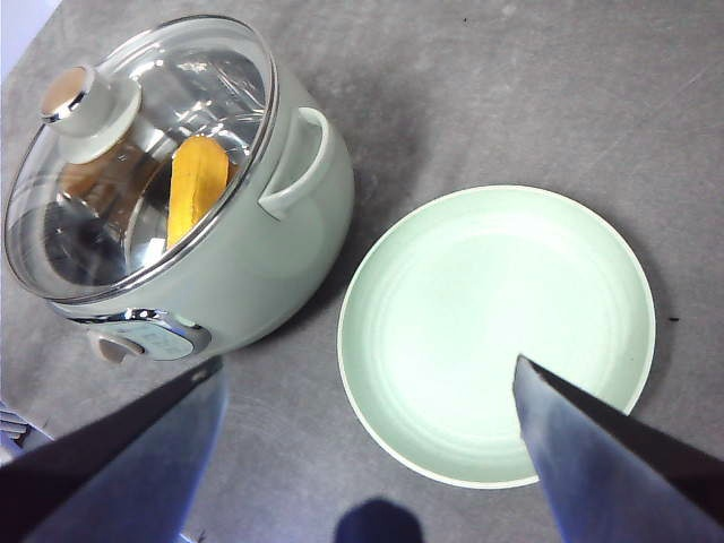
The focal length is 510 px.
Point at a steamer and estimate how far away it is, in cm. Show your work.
Pixel: (243, 260)
Edge pixels: (65, 71), (279, 326)
Size in pixels = √((279 - 65)² + (326 - 71)²) = 333 px
Actual size ≈ 21.8 cm
Depth = focal length · actual size / size in pixels = 510 · 21.8 / 333 = 33.4 cm
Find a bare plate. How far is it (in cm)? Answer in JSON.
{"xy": [497, 328], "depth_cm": 34.1}
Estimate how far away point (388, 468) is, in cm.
33.7
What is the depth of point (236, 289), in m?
0.335
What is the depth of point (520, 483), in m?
0.279
